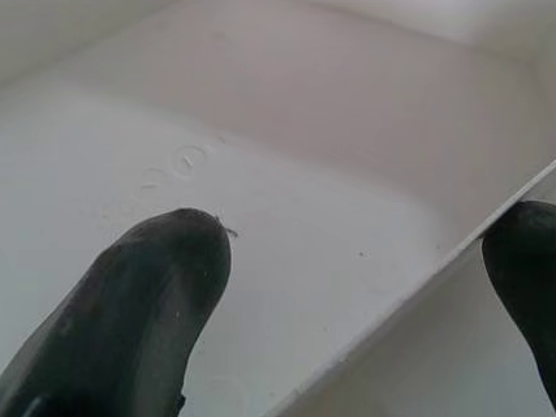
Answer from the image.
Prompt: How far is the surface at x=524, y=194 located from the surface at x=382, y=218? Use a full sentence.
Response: From the surface at x=524, y=194 to the surface at x=382, y=218 it is 0.042 m.

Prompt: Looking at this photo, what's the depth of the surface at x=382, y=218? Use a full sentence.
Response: The surface at x=382, y=218 appears at a camera distance of 0.141 m.

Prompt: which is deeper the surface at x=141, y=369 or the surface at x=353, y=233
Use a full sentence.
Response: Between the surface at x=141, y=369 and the surface at x=353, y=233, the one lying at greater depth is the surface at x=353, y=233.

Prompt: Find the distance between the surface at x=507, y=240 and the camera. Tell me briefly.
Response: The surface at x=507, y=240 is at a depth of 0.088 m.

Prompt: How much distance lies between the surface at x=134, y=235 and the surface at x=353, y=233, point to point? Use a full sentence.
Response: The direct distance between the surface at x=134, y=235 and the surface at x=353, y=233 works out to 0.071 m.

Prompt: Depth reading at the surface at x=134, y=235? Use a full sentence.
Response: In this image, the depth of the surface at x=134, y=235 is roughly 0.080 m.

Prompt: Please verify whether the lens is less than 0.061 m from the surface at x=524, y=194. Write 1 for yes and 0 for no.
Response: 0

